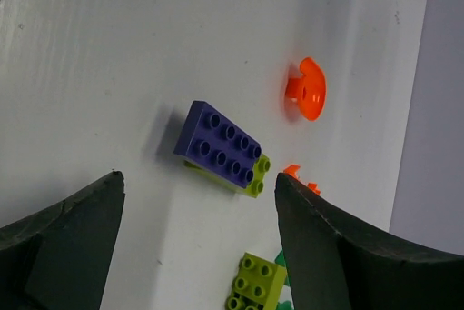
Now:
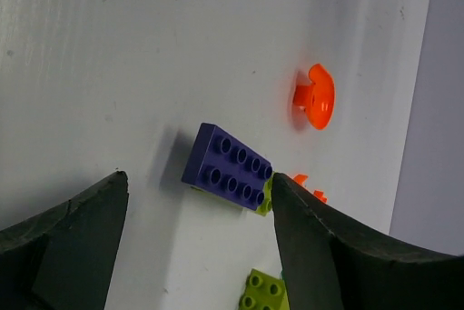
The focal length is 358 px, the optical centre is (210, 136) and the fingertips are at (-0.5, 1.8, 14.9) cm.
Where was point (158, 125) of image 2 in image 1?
[154, 102]
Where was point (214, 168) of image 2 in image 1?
[204, 141]
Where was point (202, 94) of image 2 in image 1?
[195, 76]
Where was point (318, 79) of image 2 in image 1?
[308, 72]
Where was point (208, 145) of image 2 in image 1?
[198, 120]
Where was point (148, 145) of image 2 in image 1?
[144, 121]
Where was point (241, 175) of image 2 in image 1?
[231, 151]
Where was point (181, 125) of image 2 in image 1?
[175, 104]
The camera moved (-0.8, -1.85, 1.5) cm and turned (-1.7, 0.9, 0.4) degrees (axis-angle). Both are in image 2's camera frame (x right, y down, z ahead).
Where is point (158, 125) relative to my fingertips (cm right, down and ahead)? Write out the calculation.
In image 1: (154, 102)
Lens distortion: small
Without the rotation = (154, 102) rotated by (1.7, -0.9, -0.4) degrees = (148, 92)
Parallax in y = 92 - 125 = -33 px
Pixels from centre = 92 - 136 = -44 px
Depth = (focal length × move down - pixels from centre × move ahead) / parallax = (358 × (-1.85) - (-44) × 1.5) / (-33) = (-662.3 - (-66)) / (-33) = -596.3 / (-33) = 18.1 cm
Right of the camera = (x - centre x) × depth / focal length = (158 - 210) × 18.1 / 358 = -2.6 cm
Down from the camera = (y - centre y) × depth / focal length = (125 - 136) × 18.1 / 358 = -0.6 cm
From the fingertips = (right, down, depth) - fingertips = (-2.6, -0.6, 18.1) - (-0.5, 1.8, 14.9) = (-2.1, -2.4, 3.2) cm
Would closing now pinch that exact spot? no
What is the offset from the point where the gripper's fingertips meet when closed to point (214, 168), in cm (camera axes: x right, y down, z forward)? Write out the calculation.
In image 1: (204, 141)
Lens distortion: small
Without the rotation = (204, 141) rotated by (1.7, -0.9, -0.4) degrees = (198, 130)
Parallax in y = 130 - 168 = -38 px
Pixels from centre = 130 - 136 = -6 px
Depth = (focal length × move down - pixels from centre × move ahead) / parallax = (358 × (-1.85) - (-6) × 1.5) / (-38) = (-662.3 - (-9)) / (-38) = -653.3 / (-38) = 17.2 cm
Right of the camera = (x - centre x) × depth / focal length = (214 - 210) × 17.2 / 358 = 0.2 cm
Down from the camera = (y - centre y) × depth / focal length = (168 - 136) × 17.2 / 358 = 1.5 cm
From the fingertips = (right, down, depth) - fingertips = (0.2, 1.5, 17.2) - (-0.5, 1.8, 14.9) = (0.7, -0.3, 2.3) cm
Would closing now pinch that exact spot? no
